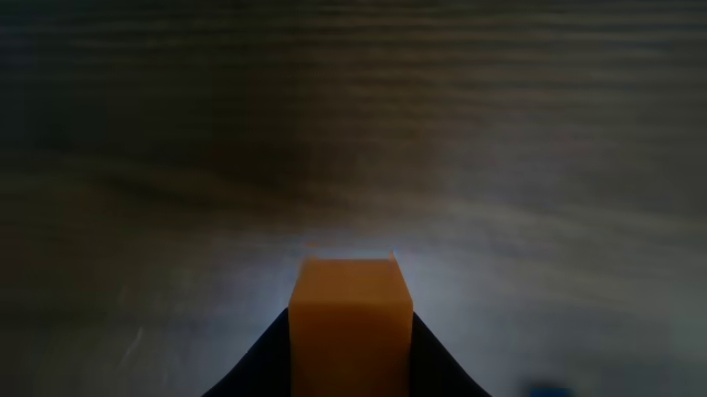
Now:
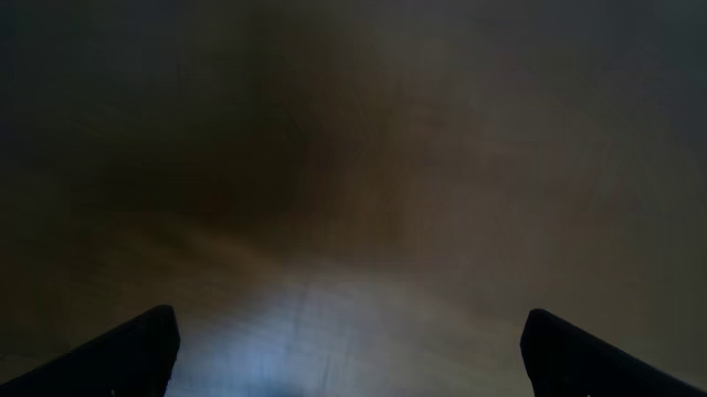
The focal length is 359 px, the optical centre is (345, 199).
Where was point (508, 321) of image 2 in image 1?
[575, 210]
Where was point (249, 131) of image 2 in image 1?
[184, 34]
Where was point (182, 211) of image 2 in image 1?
[138, 150]
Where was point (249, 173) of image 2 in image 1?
[198, 88]
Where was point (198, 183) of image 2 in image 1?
[145, 114]
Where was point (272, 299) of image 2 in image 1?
[262, 230]
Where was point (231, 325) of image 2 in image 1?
[224, 265]
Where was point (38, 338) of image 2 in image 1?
[44, 303]
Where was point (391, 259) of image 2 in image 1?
[400, 159]
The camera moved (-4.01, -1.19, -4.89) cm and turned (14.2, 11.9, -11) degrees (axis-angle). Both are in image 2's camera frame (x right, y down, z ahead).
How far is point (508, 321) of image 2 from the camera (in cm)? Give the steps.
In image 1: (575, 210)
Lens distortion: small
With the camera's turn undone = (575, 210) rotated by (-14.2, -11.9, 11) degrees = (476, 331)
Parallax in x = 476 - 508 = -32 px
Pixels from centre = 476 - 345 = 131 px
Depth = (focal length * move right - pixels from centre * move ahead) / parallax = (359 * (-4.01) - 131 * (-4.89)) / (-32) = (-1439.59 - (-640.59)) / (-32) = -799 / (-32) = 25.0 cm
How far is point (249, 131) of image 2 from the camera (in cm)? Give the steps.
In image 1: (184, 34)
Lens distortion: small
With the camera's turn undone = (184, 34) rotated by (-14.2, -11.9, 11) degrees = (133, 86)
Parallax in x = 133 - 249 = -116 px
Pixels from centre = 133 - 345 = -212 px
Depth = (focal length * move right - pixels from centre * move ahead) / parallax = (359 * (-4.01) - (-212) * (-4.89)) / (-116) = (-1439.59 - 1036.68) / (-116) = -2476.27 / (-116) = 21.3 cm
